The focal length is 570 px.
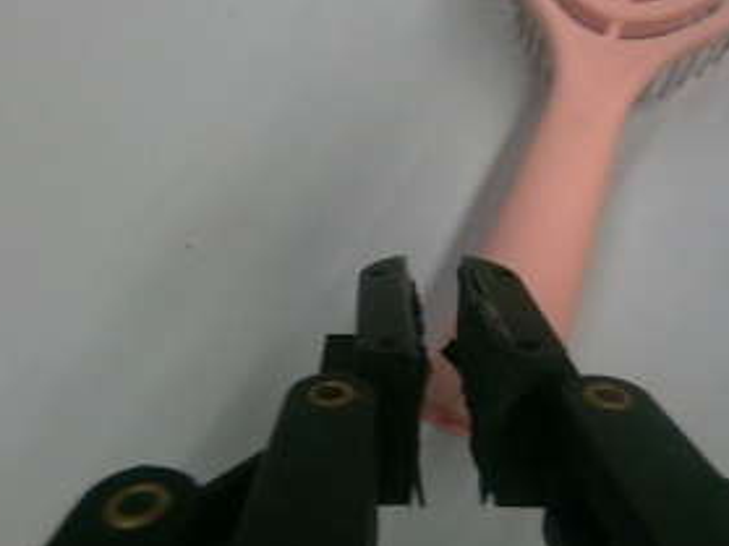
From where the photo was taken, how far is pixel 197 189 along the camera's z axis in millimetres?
178

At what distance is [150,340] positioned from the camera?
169 mm

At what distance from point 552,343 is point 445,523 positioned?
0.292 ft

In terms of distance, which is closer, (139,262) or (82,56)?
(139,262)

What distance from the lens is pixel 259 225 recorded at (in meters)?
0.173

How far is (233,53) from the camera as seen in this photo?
18.7cm

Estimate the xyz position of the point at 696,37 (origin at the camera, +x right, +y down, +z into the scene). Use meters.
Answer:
(0.085, -0.060, 0.140)

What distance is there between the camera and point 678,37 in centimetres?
14.2

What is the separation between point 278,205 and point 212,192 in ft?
0.070

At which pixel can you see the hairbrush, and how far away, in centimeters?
(576, 178), 13.9 centimeters

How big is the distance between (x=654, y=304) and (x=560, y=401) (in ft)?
0.320

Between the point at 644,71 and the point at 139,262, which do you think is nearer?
the point at 644,71

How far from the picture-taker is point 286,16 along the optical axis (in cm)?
18.8

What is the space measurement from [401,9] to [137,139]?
9.5 centimetres

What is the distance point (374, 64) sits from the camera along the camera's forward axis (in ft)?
0.590

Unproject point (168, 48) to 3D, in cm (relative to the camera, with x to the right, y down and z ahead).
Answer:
(-6.6, -7.5, 19.1)

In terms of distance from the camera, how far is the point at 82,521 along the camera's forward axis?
0.056 meters
